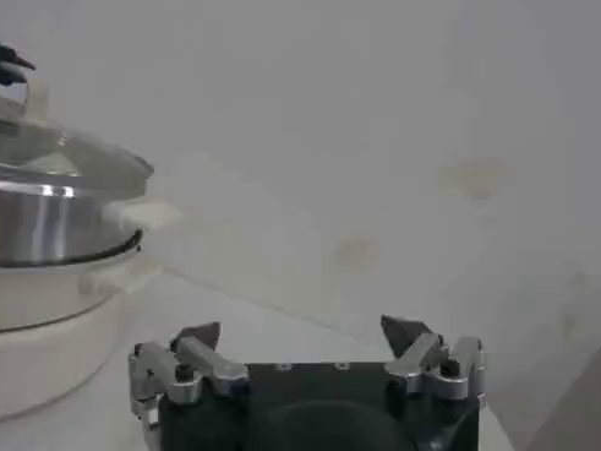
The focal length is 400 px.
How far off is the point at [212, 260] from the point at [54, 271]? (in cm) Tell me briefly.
Just about 40.3 centimeters.
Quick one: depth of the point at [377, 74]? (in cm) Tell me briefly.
Approximately 62.3 centimeters.
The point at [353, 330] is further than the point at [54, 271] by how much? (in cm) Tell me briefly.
Roughly 39.4 centimeters farther from the camera.
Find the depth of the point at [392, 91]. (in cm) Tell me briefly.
Roughly 62.5 centimeters from the viewpoint.
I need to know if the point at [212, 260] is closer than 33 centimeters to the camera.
No.
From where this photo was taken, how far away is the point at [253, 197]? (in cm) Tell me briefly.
Approximately 67.8 centimeters.
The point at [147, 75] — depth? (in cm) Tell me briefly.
Looks like 66.1 centimeters.
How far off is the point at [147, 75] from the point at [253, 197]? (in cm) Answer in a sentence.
The distance is about 27.2 centimeters.
